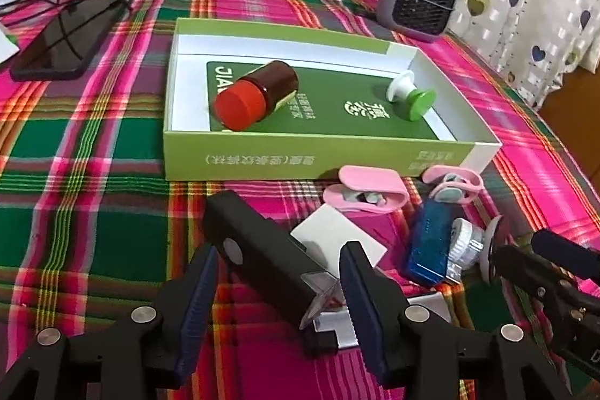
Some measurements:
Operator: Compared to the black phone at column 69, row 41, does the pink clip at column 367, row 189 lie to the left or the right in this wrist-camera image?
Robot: right
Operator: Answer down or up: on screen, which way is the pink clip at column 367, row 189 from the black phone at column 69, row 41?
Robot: down
